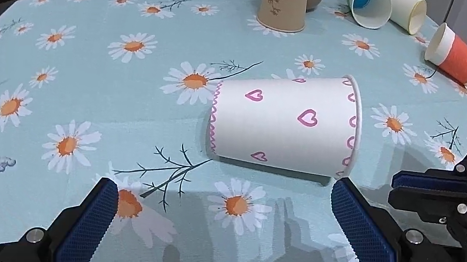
**Estimate the distance from the camera to the heart-print cup located at <283, 123>.**
153 millimeters

**80 millimeters: is the heart-print cup located at <283, 123> wider than that?**
No

